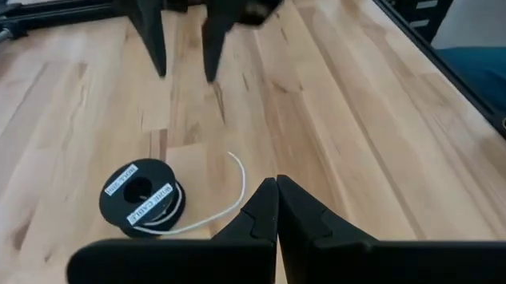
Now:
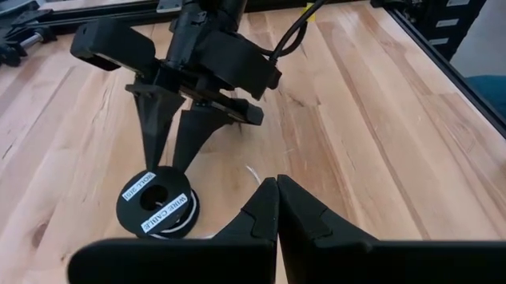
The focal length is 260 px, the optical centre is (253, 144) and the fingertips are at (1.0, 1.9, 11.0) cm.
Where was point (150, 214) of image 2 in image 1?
[135, 206]
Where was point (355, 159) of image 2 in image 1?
[338, 143]
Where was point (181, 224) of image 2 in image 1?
[168, 215]
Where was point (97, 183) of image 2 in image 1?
[79, 181]
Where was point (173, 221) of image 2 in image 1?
[159, 212]
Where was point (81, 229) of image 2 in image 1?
[66, 227]
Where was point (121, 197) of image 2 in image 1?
[104, 192]
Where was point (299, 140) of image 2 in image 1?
[282, 126]
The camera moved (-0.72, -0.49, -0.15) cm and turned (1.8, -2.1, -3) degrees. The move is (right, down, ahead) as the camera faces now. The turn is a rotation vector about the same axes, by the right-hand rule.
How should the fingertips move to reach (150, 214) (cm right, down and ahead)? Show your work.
In image 1: (135, 206)
Lens distortion: small
Without the rotation = (135, 206) rotated by (-1.8, 2.1, 3) degrees = (142, 208)
Parallax in x = 142 − 150 = -8 px, too small to triangulate
Depth ≈ 22.5 cm
Right of the camera = (x − centre x) × depth / focal length = (150 − 253) × 22.5 / 260 = -8.9 cm
Down from the camera = (y − centre y) × depth / focal length = (214 − 144) × 22.5 / 260 = 6.1 cm
From the fingertips = (right, down, depth) − fingertips = (-8.9, 6.1, 22.5) − (1.0, 1.9, 11.0) = (-9.9, 4.2, 11.5) cm
Between the fingers? no
